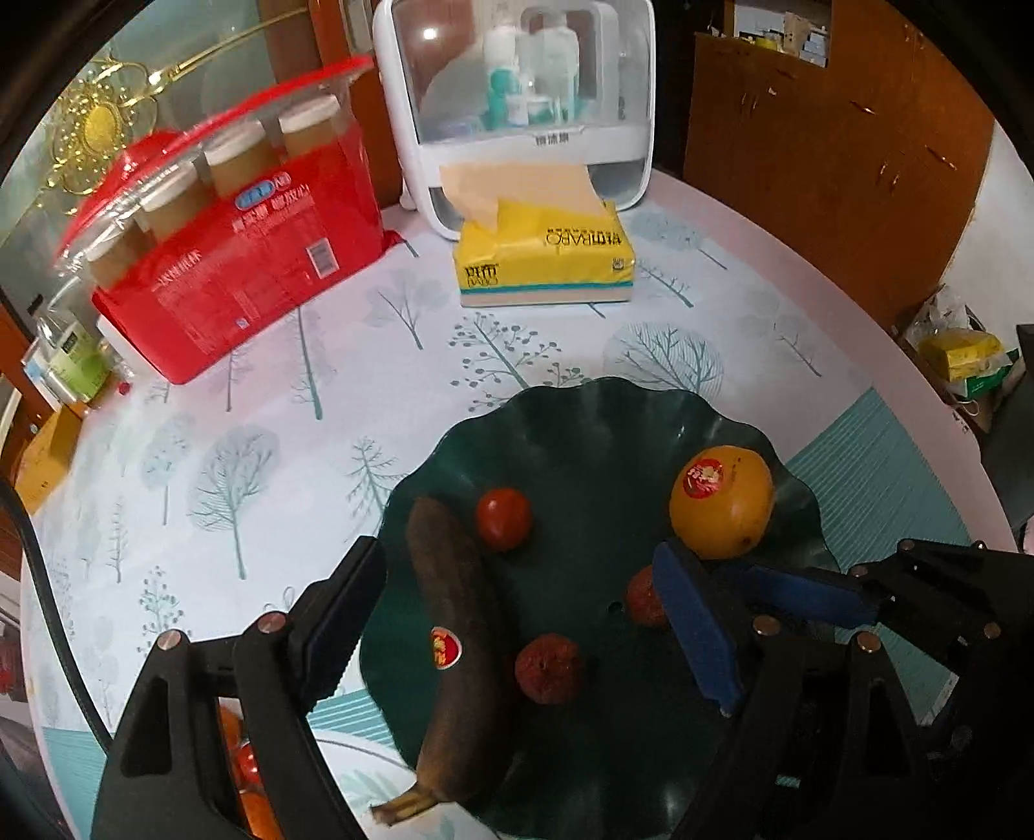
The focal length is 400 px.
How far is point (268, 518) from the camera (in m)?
0.22
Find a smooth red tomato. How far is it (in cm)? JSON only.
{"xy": [504, 512], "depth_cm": 18.3}
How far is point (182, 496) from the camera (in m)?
0.23
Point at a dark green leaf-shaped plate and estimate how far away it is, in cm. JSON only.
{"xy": [615, 762], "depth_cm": 13.1}
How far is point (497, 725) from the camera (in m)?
0.13
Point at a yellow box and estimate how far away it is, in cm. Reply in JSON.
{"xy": [543, 254], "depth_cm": 26.0}
